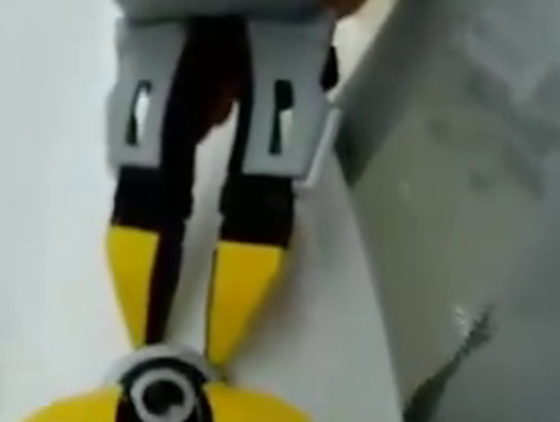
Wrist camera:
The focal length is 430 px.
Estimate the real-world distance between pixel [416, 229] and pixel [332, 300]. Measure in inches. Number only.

3.1

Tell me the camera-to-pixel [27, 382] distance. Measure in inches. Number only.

5.1

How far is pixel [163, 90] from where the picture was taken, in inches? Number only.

5.8

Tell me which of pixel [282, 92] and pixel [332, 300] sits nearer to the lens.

pixel [282, 92]

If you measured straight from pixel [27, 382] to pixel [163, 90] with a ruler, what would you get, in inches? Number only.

4.7

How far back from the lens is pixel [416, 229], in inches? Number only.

9.2

